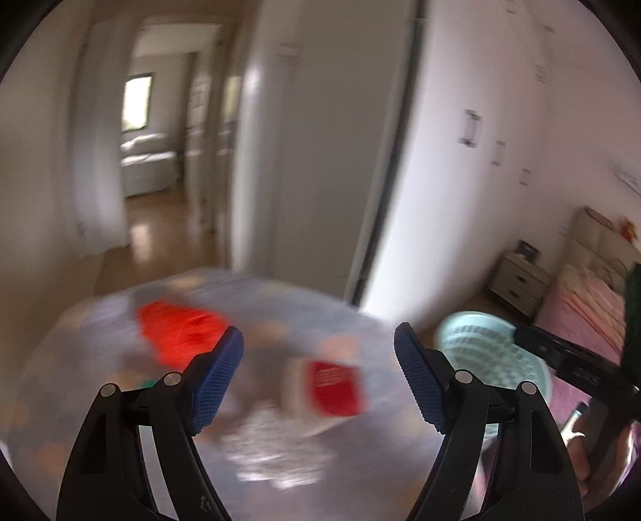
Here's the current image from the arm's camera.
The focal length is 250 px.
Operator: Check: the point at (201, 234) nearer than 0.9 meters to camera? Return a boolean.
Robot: false
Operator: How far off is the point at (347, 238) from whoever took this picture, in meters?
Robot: That's 0.680 meters.
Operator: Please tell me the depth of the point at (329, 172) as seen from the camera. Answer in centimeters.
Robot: It's about 69.6 centimeters away.
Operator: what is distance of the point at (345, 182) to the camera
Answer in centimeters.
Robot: It's about 64.3 centimeters away.
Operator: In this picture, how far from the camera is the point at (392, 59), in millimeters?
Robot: Depth: 409 millimeters.
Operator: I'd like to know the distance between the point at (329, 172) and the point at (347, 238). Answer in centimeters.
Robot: I'd say 20.5 centimeters.
